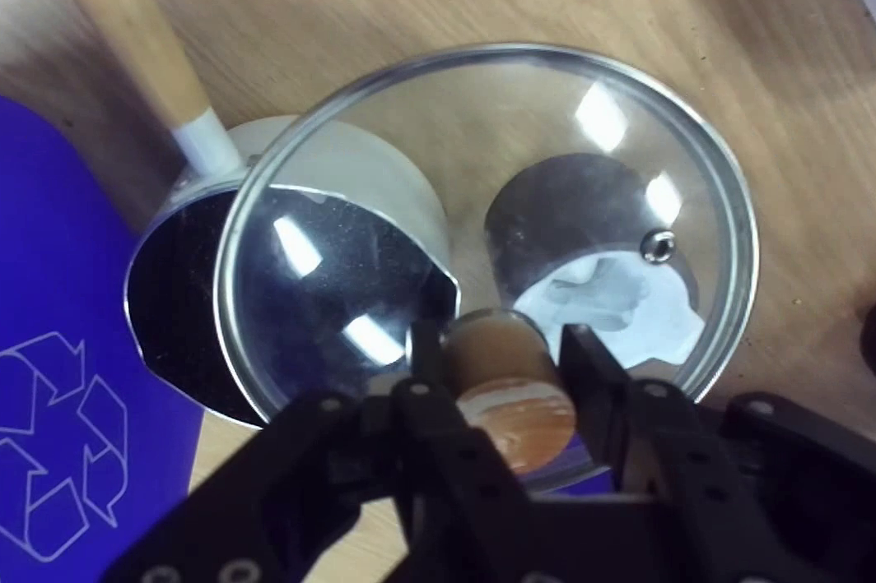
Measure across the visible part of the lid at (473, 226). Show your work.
Physical span ≈ 17.4 cm
Opposite edges: (222, 238), (753, 214)
Span in pixels = √((753 − 222)² + (238 − 214)²) = 532 px
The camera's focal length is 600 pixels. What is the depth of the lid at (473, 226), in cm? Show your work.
Distance = focal length × physical span / span in pixels = 600 × 17.4 / 532 = 19.6 cm
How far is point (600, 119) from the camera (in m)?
0.187
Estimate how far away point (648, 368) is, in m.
0.227
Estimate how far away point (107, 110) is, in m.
0.318
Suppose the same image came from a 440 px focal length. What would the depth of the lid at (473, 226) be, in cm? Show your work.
Distance = focal length × physical span / span in pixels = 440 × 17.4 / 532 = 14.4 cm
